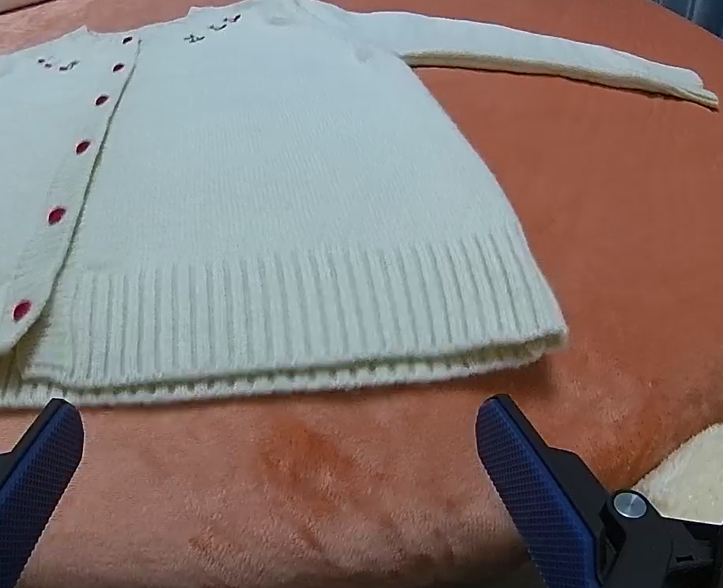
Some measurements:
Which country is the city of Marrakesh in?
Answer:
Morocco
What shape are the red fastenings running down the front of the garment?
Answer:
Round
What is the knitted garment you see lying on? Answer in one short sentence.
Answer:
It is lying on a soft orange blanket.
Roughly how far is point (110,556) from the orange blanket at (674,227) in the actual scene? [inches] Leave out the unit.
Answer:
14.1
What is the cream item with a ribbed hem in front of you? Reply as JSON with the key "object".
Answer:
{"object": "cardigan"}
